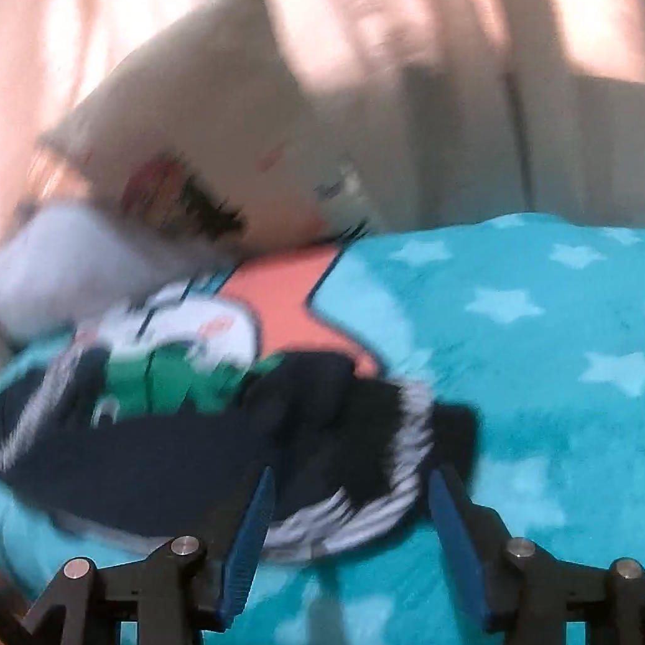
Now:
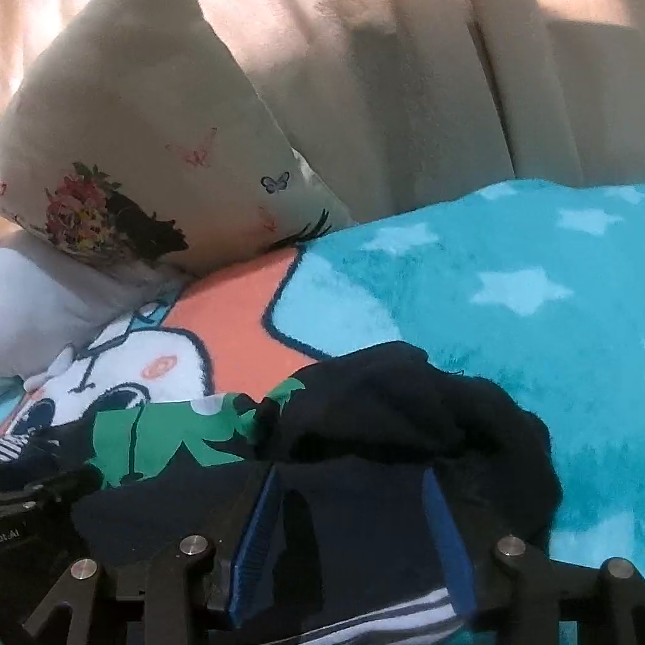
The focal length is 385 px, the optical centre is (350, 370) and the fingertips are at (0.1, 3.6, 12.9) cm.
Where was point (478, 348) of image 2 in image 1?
[462, 343]
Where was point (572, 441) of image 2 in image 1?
[510, 408]
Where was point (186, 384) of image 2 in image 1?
[239, 343]
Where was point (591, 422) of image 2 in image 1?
[527, 398]
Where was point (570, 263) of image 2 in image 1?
[549, 289]
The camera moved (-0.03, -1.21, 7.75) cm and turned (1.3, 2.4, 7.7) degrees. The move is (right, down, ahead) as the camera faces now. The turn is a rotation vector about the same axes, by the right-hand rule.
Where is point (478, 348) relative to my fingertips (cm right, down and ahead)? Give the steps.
Match in image 1: (462, 343)
Lens distortion: small
Corrected for the turn = (462, 343) rotated by (-1.3, -2.4, -7.7) degrees = (441, 338)
Shift in x = 441 - 478 = -37 px
Pixels from centre = 441 - 350 = 91 px
Depth = (focal length * move right - pixels from centre * move ahead) / shift = (385 * (-0.03) - 91 * 7.75) / (-37) = (-11.55 - 705.25) / (-37) = -716.8 / (-37) = 19.4 cm
Right of the camera ~ 6.7 cm
Down from the camera ~ -1.2 cm
From the fingertips = (right, down, depth) - fingertips = (6.7, -1.2, 19.4) - (0.1, 3.6, 12.9) = (6.6, -4.8, 6.5) cm
Between the fingers? no
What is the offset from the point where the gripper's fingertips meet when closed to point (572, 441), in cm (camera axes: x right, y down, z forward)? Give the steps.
Match in image 1: (510, 408)
Lens distortion: too large to triangulate
Estimated depth ~ 13.0 cm
Right of the camera ~ 8.6 cm
Down from the camera ~ 2.8 cm
From the fingertips = (right, down, depth) - fingertips = (8.6, 2.8, 13.0) - (0.1, 3.6, 12.9) = (8.5, -0.8, 0.1) cm
Between the fingers? no
